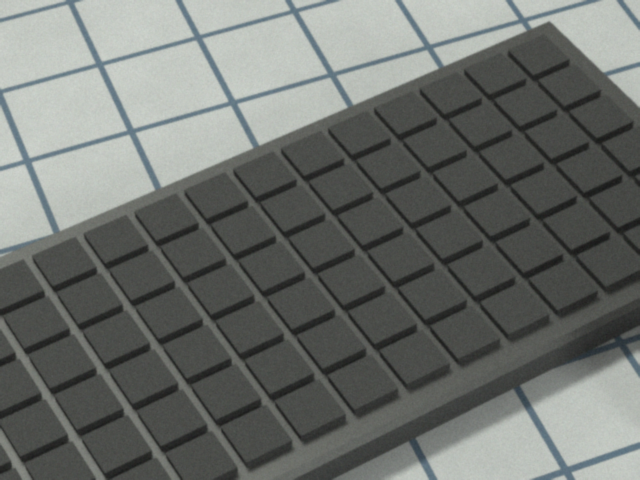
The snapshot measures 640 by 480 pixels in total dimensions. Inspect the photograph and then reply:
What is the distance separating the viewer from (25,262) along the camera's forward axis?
0.649 meters

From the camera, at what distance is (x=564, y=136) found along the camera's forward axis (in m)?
0.683

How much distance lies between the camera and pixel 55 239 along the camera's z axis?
0.660 meters

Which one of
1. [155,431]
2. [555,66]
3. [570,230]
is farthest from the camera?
[555,66]

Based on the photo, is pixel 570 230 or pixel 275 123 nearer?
pixel 570 230

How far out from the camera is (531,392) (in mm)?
629

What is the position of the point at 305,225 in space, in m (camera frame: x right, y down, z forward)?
(-0.005, -0.005, 0.660)

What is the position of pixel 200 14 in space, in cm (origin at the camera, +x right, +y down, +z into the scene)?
(-4.6, -8.7, 75.8)

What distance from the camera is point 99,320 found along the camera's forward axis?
2.084 ft

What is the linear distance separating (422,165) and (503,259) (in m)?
0.050

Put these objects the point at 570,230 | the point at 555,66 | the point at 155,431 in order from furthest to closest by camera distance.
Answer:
the point at 555,66 → the point at 570,230 → the point at 155,431

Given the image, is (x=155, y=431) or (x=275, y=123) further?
(x=275, y=123)

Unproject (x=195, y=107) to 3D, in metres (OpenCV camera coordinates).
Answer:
(-0.046, -0.049, 0.722)

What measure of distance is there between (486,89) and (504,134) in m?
0.023

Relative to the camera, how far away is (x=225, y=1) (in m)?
0.763

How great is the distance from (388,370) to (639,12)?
210 mm

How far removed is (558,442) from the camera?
615 millimetres

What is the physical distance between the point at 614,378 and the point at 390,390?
76 millimetres

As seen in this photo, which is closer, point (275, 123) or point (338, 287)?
point (338, 287)

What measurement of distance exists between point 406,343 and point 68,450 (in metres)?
0.111

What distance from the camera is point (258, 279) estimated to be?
2.106 ft

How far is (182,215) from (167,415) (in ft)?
0.277

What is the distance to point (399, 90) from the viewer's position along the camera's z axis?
706mm
